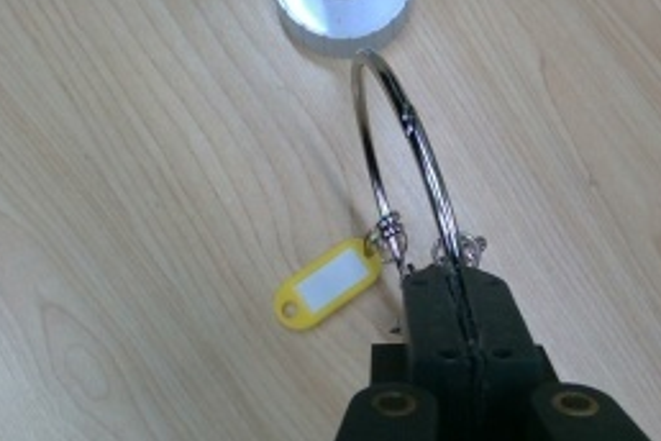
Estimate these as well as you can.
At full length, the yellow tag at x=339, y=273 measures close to four centimetres.
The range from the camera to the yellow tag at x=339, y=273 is twenty-three centimetres.
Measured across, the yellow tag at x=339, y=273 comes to two centimetres.
